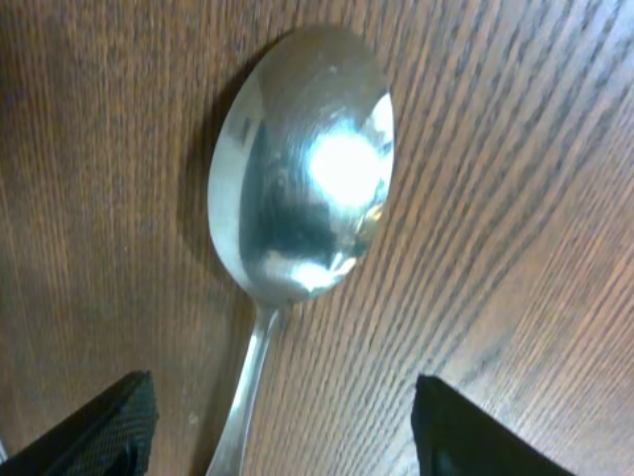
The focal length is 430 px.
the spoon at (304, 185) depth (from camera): 10 centimeters.
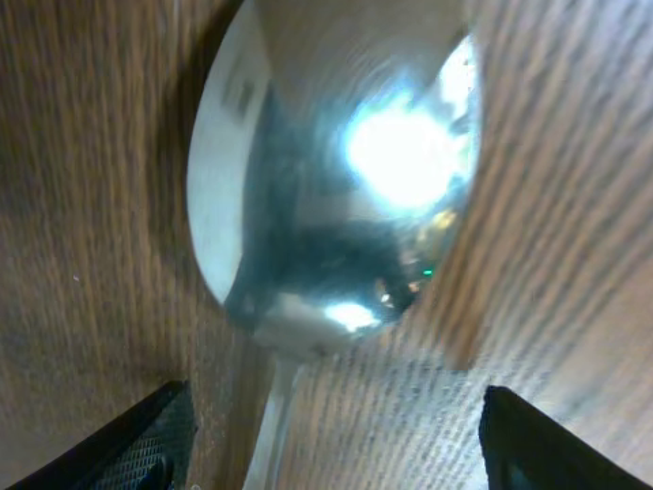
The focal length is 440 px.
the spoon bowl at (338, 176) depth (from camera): 7 centimeters.
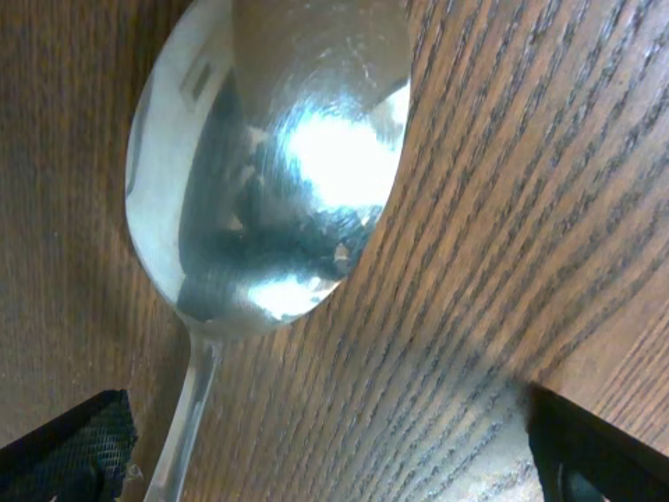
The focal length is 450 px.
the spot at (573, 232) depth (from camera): 8 centimeters.
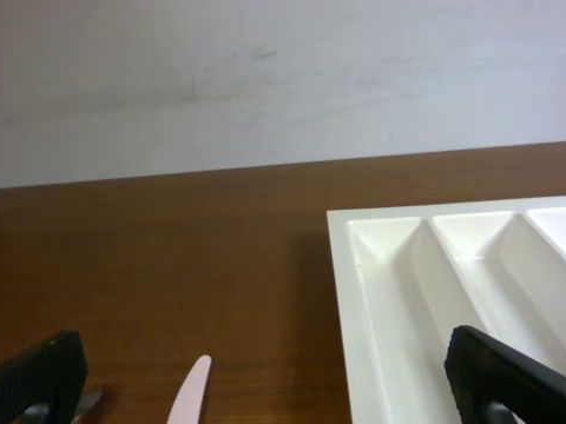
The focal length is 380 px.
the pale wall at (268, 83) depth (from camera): 56 centimeters.
